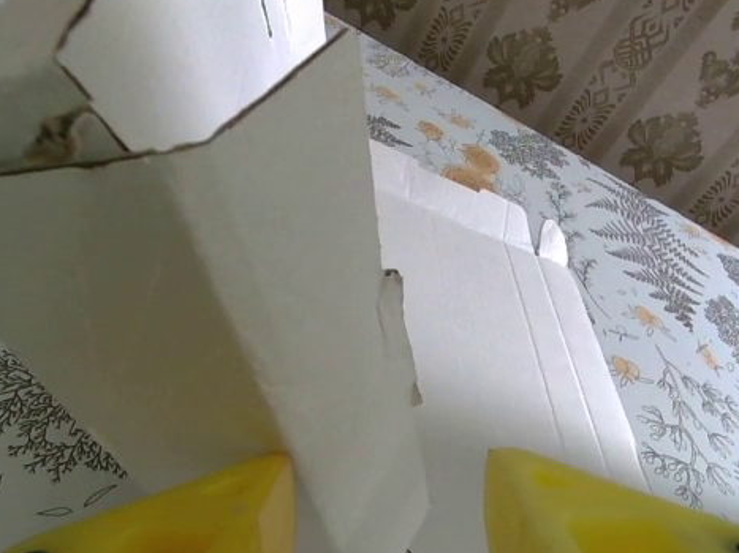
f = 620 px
Query: How distant is the spot at pixel [567, 541] from the spot at pixel [735, 199]? In cm, please. A rough figure will do.
Result: The distance is about 56 cm.
Query: How far does the camera sit from the spot at pixel [725, 65]? In cm, please. A rough figure will do.
Result: Depth: 47 cm.
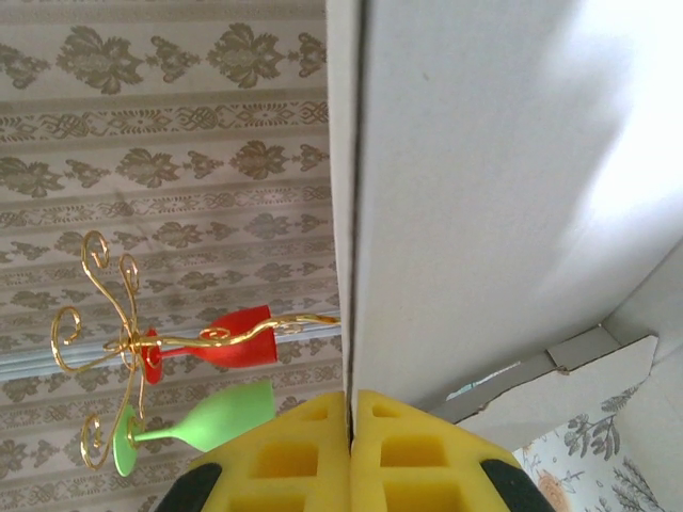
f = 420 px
Query: How distant is the spot at pixel [228, 256] from the spot at pixel [125, 138]? In cm, please. A rough figure will do.
Result: The distance is about 27 cm.
Query: How far does the camera sit from the spot at pixel [220, 24]? In cm, please. A rough figure will do.
Result: Depth: 38 cm.
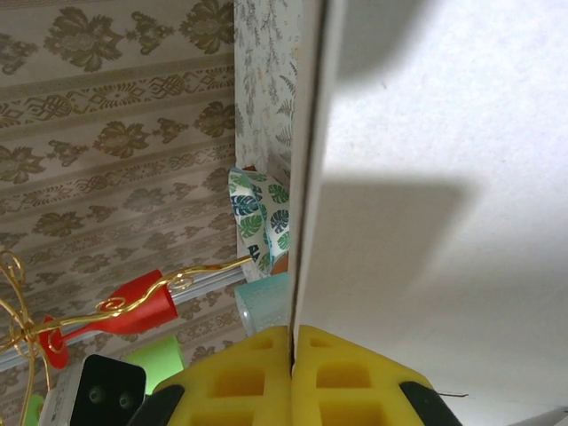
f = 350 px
Query: How distant is the spot at pixel [111, 241] from the spot at pixel [89, 134]? In cm, please. A rough figure will do.
Result: The distance is about 26 cm.
Query: How far does the camera sit from the spot at pixel [116, 129]? In cm, please. A rough figure will do.
Result: Depth: 46 cm.
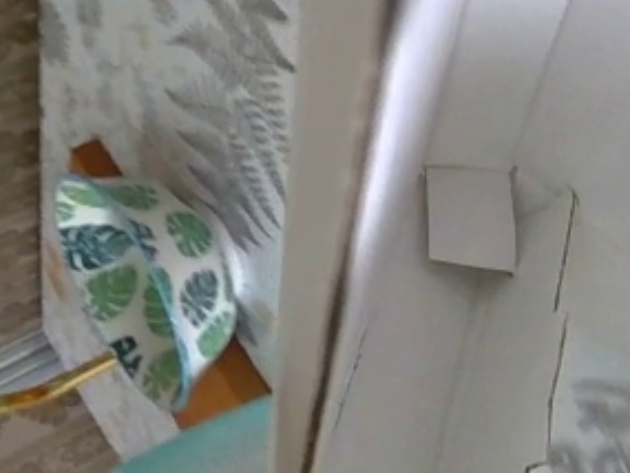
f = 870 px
Query: How distant is the spot at pixel [580, 261] from the spot at pixel [494, 93]? In cm, please. A rough figure will do.
Result: The distance is about 5 cm.
Query: How far does the camera sit from the spot at pixel [235, 447]? In cm, please. A rough figure will do.
Result: Depth: 35 cm.
